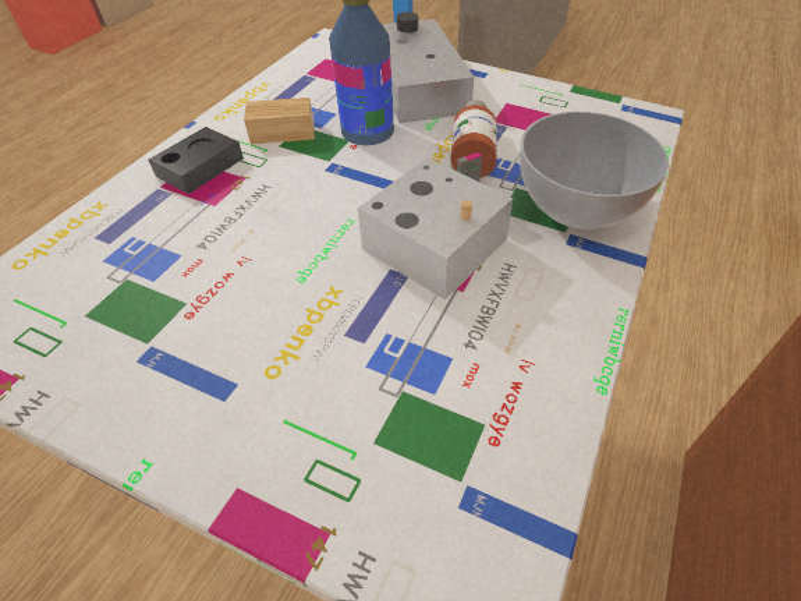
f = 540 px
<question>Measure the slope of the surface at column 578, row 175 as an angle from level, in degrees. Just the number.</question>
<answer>45</answer>
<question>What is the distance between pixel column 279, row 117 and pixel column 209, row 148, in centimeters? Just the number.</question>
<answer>8.9</answer>
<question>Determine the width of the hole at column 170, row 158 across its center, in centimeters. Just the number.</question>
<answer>2.1</answer>
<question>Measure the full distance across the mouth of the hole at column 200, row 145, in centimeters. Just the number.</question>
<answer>2.8</answer>
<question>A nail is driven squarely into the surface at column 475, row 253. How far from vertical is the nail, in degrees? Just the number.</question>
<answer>90</answer>
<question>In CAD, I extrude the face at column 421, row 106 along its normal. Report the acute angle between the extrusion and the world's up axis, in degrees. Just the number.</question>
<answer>90</answer>
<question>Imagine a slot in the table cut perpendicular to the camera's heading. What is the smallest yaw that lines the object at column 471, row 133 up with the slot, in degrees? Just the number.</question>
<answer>83</answer>
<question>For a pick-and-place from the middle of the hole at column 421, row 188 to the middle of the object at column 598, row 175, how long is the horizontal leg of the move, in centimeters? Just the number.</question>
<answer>17.8</answer>
